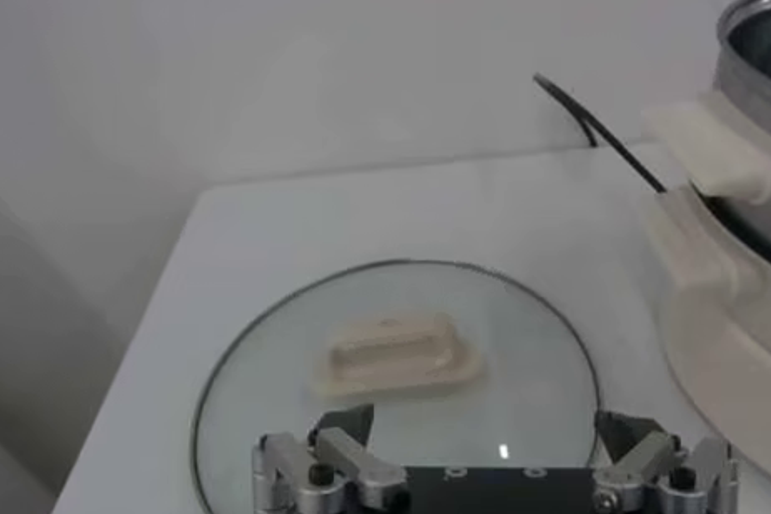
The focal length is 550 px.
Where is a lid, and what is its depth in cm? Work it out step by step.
Position in the image: (508, 419)
Edge pixels: (192, 462), (573, 329)
Apparent size = √((573 - 192)² + (462 - 329)²) = 404 px
True size ≈ 28.0 cm
Depth = focal length · true size / apparent size = 550 · 28.0 / 404 = 38.1 cm
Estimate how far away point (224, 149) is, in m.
0.578
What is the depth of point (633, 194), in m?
0.556
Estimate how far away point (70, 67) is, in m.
0.511
